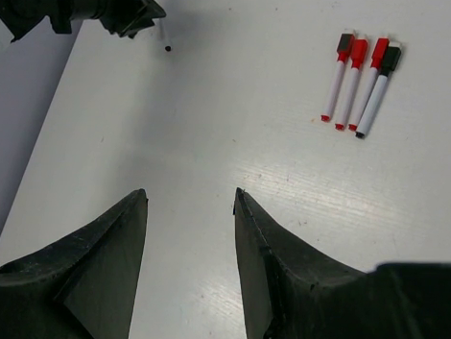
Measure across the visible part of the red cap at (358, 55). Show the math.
Physical span ≈ 3.2 cm
Edges: (356, 67), (361, 40)
Span in pixels = √((361 - 356)² + (67 - 40)²) = 27 px
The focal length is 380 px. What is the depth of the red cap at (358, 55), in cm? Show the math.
Depth = focal length × physical span / span in pixels = 380 × 3.2 / 27 = 45.0 cm
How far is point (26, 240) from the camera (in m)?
0.73
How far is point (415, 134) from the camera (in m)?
0.38
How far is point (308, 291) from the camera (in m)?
0.04
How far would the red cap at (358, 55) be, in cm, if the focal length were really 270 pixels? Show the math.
Depth = focal length × physical span / span in pixels = 270 × 3.2 / 27 = 32.0 cm
